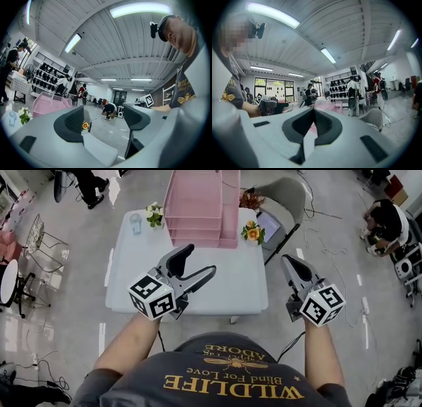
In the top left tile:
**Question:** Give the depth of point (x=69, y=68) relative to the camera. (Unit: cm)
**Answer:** Around 778.3 centimetres

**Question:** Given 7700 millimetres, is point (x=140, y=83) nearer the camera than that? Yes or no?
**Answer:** Yes

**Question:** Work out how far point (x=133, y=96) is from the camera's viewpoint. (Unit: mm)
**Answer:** Around 5997 millimetres

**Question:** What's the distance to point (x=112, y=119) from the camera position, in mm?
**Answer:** Around 2613 millimetres

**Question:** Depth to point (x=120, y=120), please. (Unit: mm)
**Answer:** Around 2616 millimetres

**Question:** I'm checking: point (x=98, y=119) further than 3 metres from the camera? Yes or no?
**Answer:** No

